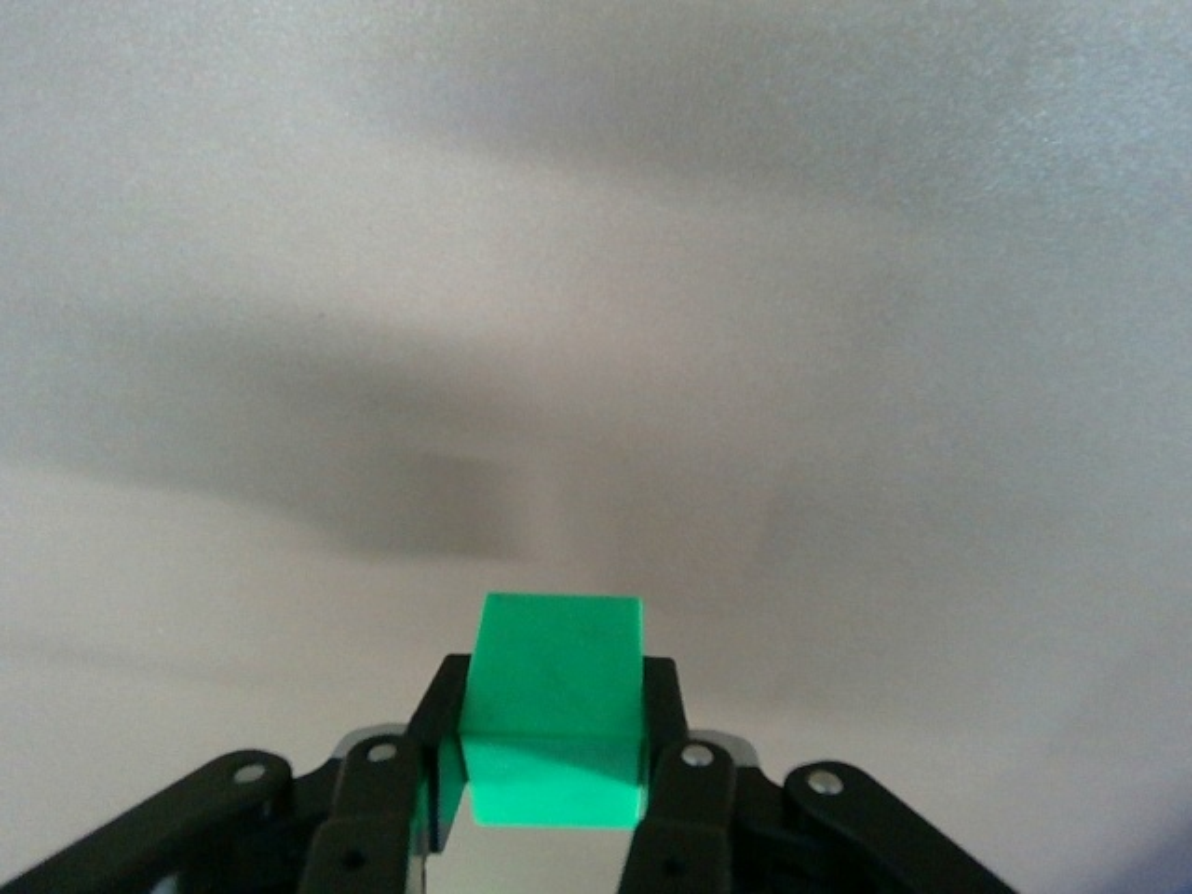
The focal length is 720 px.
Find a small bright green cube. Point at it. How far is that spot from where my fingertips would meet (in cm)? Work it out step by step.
Where the fingertips would meet: pixel (555, 727), depth ≈ 16.4 cm
Small bright green cube: pixel (552, 725), depth ≈ 13.1 cm
Ahead = object depth − fingertip depth = 13.1 − 16.4 = -3.3 cm
Right of the fingertips ≈ 0.2 cm
Down from the fingertips ≈ -1.3 cm
Distance = √(ahead² + right² + down²) = √((-3.3)² + 0.2² + (-1.3)²) = 3.6 cm
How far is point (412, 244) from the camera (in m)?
0.166
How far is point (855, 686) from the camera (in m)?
0.252
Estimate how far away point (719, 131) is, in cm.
15.1
